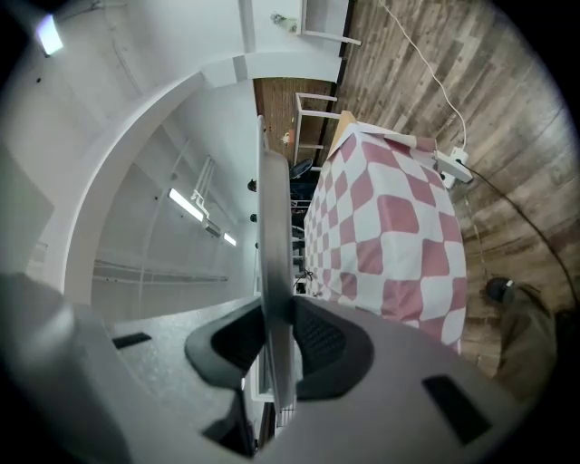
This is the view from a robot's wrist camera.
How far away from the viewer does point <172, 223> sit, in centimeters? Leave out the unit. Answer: 265.5
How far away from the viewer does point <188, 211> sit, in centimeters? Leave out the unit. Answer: 252.0
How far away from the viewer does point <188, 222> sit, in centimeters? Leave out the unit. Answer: 323.0
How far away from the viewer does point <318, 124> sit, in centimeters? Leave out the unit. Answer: 231.4
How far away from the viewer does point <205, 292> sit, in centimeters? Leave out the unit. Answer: 412.5
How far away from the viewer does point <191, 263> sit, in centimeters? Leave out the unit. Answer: 342.0
